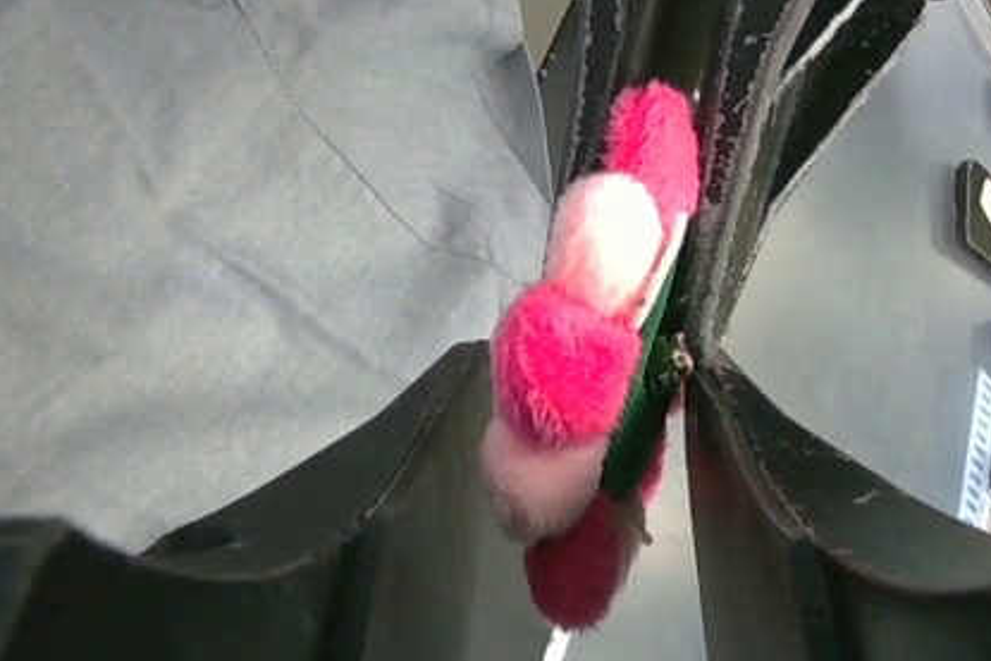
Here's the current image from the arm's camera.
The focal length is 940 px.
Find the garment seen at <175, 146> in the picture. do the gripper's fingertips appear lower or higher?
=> Lower.
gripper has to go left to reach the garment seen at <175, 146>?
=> Yep.
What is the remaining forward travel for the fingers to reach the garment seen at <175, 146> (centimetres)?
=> Approximately 13.2 centimetres.
